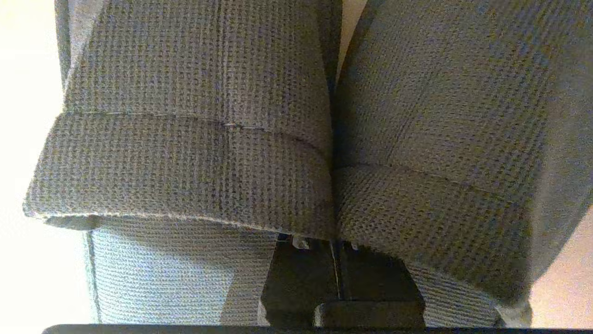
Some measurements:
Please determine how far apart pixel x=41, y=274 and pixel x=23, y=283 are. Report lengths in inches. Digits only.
0.6
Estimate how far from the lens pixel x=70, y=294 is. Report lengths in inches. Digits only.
8.5
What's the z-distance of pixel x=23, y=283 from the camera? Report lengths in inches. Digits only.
8.6
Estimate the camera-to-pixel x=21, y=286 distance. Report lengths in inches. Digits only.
8.6
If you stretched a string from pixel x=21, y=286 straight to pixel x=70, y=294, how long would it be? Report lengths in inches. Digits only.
1.5
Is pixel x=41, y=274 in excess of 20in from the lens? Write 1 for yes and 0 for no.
0
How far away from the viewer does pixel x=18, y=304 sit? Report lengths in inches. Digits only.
8.6
